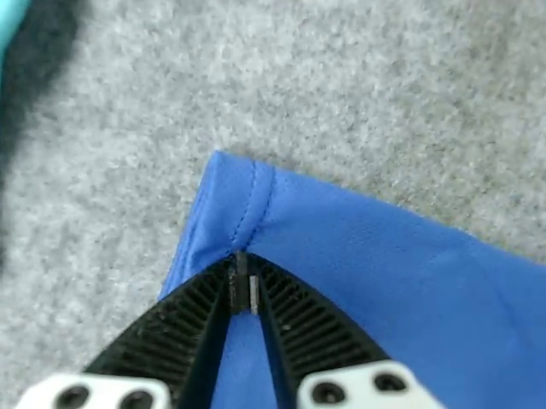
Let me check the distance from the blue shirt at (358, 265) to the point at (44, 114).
About 10.2 centimetres apart.
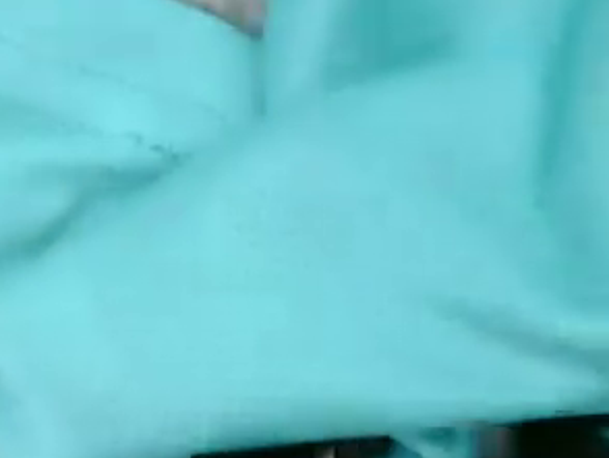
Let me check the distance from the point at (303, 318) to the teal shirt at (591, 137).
About 4.4 centimetres apart.
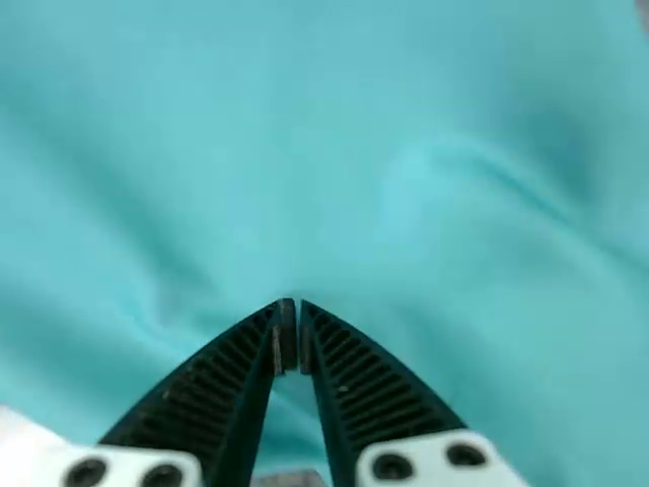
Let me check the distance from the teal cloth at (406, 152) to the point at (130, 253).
About 9.0 centimetres apart.
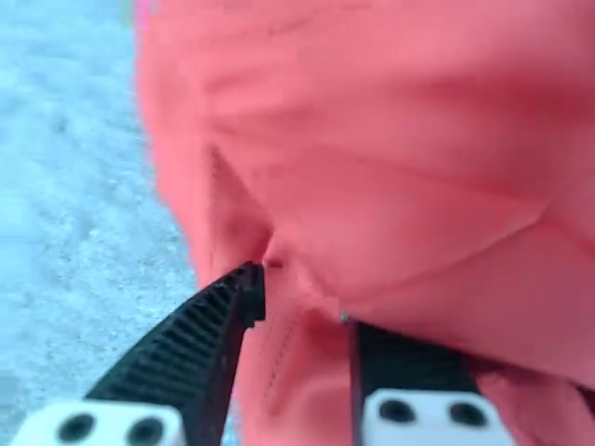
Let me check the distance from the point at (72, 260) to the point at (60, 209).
About 2.1 centimetres apart.
